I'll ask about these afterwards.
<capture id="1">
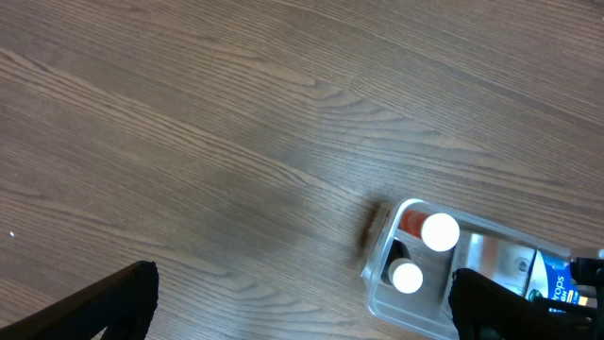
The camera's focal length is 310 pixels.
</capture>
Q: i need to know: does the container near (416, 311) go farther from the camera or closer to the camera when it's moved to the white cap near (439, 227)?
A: closer
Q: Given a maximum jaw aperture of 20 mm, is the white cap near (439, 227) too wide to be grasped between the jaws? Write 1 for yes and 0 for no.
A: 1
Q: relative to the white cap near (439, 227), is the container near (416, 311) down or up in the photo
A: down
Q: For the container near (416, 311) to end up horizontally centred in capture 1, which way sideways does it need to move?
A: left
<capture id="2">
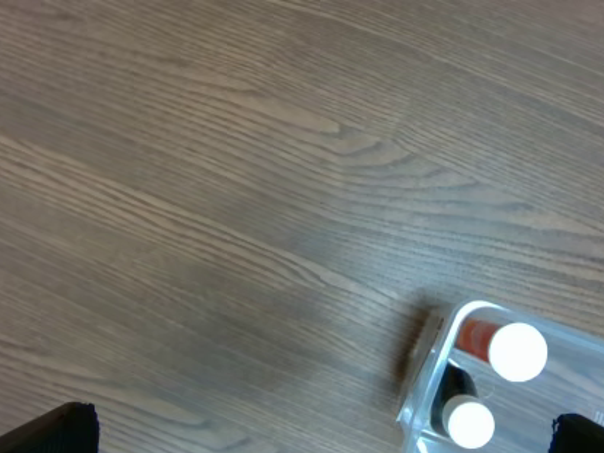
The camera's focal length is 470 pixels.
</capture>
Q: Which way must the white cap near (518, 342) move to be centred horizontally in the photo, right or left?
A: left
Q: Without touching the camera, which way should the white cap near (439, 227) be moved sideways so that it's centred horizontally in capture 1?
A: left
